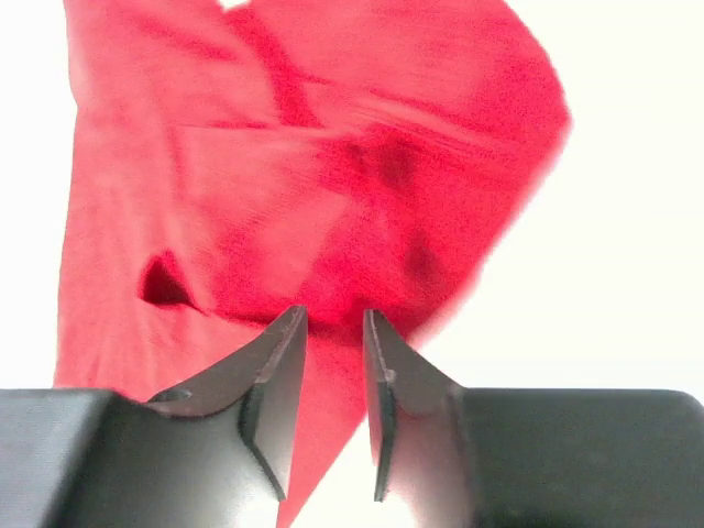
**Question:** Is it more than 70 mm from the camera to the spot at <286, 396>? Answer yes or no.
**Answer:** Yes

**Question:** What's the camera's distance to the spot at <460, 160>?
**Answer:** 144 mm

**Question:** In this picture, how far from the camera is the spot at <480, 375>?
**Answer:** 171 mm

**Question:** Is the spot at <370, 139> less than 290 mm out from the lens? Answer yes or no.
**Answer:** Yes

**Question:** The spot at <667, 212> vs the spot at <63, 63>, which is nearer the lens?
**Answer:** The spot at <667, 212>

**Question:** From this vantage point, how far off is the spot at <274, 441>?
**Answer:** 92 mm

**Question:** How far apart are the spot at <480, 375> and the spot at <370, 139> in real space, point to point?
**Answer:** 101 mm

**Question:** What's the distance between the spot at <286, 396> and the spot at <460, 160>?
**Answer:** 94 mm

